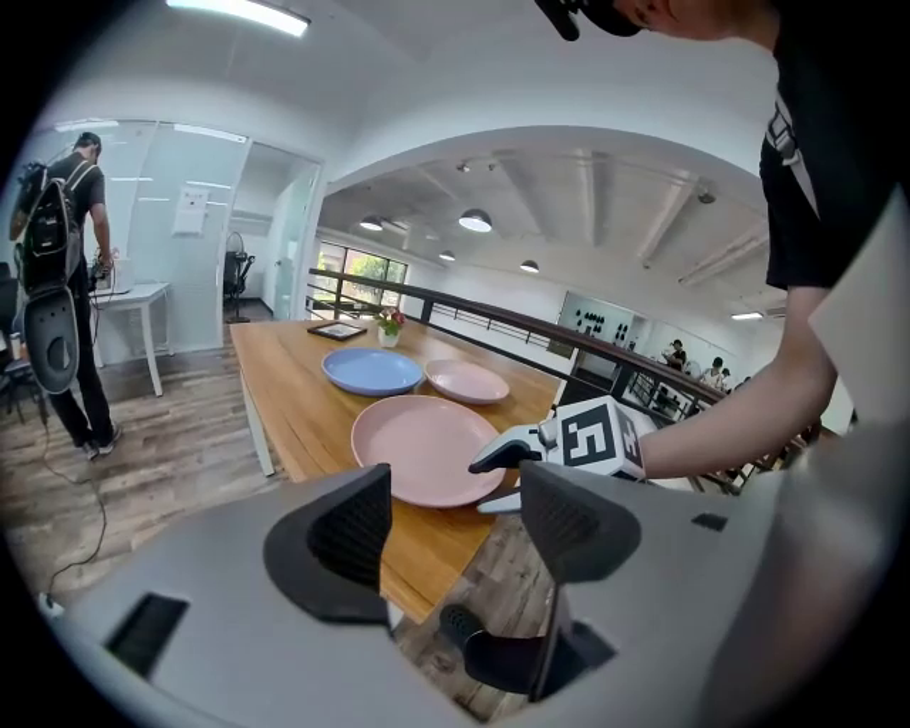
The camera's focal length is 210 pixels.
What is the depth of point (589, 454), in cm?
15.9
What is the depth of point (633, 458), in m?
0.145
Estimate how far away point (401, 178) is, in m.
3.580
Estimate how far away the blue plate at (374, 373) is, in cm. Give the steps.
Actual span: about 23.4 cm
Opposite edges: (326, 372), (421, 372)
Span in the image = 421 - 326 = 95 px
Depth = focal length * actual span / span in the image = 210 * 23.4 / 95 = 51.7 cm
